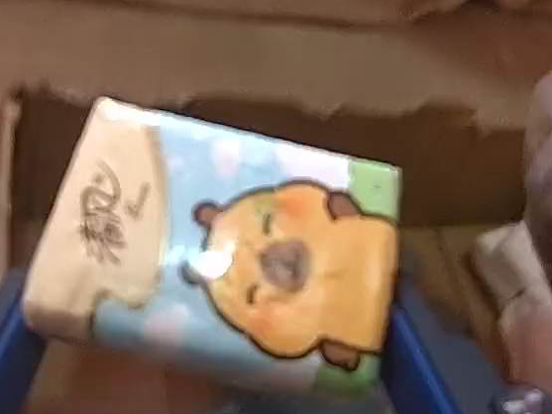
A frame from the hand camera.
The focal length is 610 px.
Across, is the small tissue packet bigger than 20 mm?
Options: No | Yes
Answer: Yes
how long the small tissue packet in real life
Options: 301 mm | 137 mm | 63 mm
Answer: 63 mm
